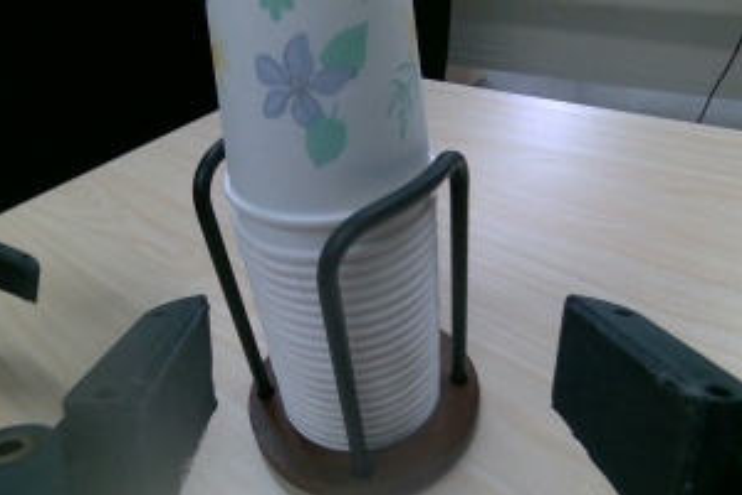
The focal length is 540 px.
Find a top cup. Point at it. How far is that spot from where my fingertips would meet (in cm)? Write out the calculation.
Where the fingertips would meet: at (380, 327), depth ~ 11.2 cm
Top cup: at (317, 80), depth ~ 13.9 cm
Forward = object depth - fingertip depth = 13.9 - 11.2 = 2.7 cm
Right of the fingertips ~ -1.4 cm
Down from the fingertips ~ -6.3 cm
Total distance = sqrt(forward**2 + right**2 + down**2) = sqrt(2.7**2 + (-1.4)**2 + (-6.3)**2) = 7.0 cm
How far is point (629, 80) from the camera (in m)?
1.495
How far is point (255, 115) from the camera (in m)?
0.147
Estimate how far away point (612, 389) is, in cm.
8.3
